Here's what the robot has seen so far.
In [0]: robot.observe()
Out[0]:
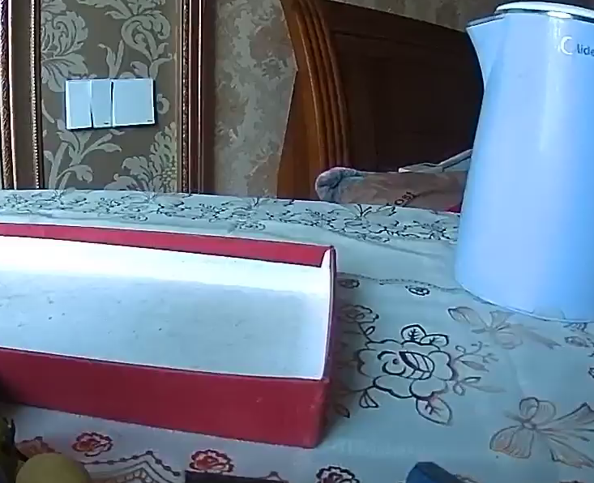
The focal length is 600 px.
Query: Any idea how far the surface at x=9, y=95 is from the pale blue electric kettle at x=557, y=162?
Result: Around 86.8cm.
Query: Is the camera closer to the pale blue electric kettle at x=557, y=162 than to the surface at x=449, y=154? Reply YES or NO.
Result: YES
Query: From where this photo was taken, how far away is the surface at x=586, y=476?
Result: Depth: 23.7cm.
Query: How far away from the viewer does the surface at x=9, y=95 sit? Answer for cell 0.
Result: Somewhere near 92.8cm.
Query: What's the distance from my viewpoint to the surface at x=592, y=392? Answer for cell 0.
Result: Maybe 31.3cm.
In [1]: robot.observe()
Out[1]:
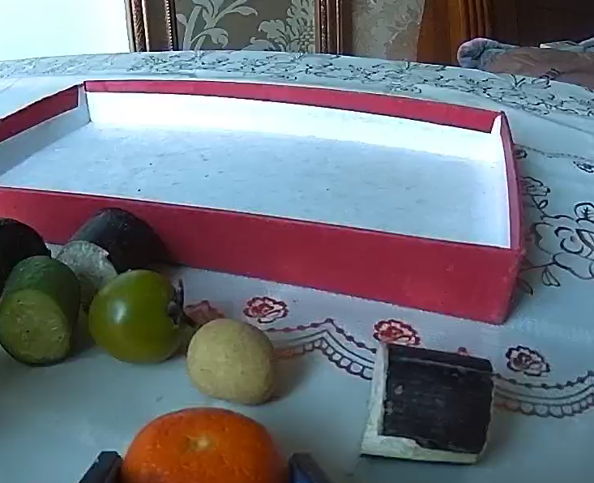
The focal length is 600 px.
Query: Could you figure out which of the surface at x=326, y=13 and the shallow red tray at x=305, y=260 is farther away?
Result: My answer is the surface at x=326, y=13.
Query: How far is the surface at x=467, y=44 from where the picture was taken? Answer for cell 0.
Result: 173.9cm or so.
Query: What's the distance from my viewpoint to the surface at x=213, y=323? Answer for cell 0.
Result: Its depth is about 36.2cm.
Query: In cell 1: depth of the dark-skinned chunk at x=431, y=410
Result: Roughly 15.9cm from the viewpoint.
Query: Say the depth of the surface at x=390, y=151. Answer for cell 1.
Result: I'd say 39.1cm.
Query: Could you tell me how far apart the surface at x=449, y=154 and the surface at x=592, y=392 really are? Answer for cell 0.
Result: That's roughly 139.8cm.
